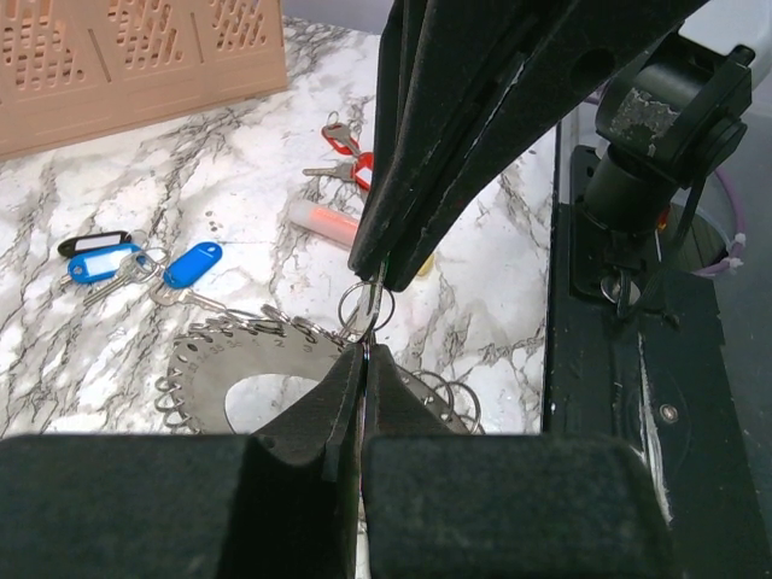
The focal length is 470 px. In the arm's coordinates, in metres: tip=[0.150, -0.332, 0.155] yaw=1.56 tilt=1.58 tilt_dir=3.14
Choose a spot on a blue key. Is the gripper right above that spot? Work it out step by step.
Blue key: pixel (202, 256)
Spot straight below the gripper: (355, 497)
Offset right in the picture ≈ -0.121 m
Offset up in the picture ≈ 0.162 m
Picture right, in the arm's axes = (cos(yaw), sin(yaw)) = (cos(1.56), sin(1.56)) = (0.011, 1.000)
Picture up, in the arm's axes = (-sin(yaw), cos(yaw)) = (-1.000, 0.011)
Move = offset right × picture right + offset up × picture up = -0.121 × (0.011, 1.000) + 0.162 × (-1.000, 0.011) = (-0.163, -0.119) m
Target = tip + move = (0.150, -0.332) + (-0.163, -0.119) = (-0.013, -0.451) m
Distance to move = √((-0.163)² + (-0.119)²) = 0.202 m
Lined up (within 0.02 m)? 0.202 ≥ 0.02, so no
